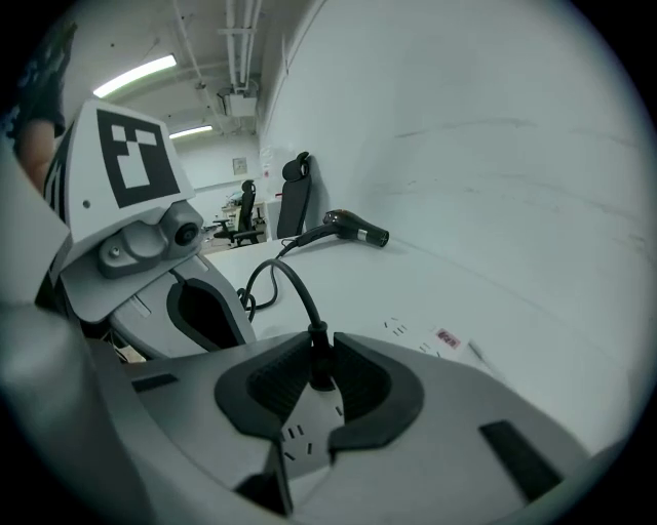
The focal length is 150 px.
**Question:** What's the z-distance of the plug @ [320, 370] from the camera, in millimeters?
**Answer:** approx. 98 mm

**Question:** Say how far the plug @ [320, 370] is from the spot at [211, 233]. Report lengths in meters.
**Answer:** approx. 5.042 m

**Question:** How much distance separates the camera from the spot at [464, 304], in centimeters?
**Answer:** approx. 19.6 cm

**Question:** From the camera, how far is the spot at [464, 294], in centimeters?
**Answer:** approx. 21.5 cm

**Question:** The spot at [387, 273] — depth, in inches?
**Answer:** approx. 11.8 in

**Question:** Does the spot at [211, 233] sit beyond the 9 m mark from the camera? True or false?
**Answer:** false

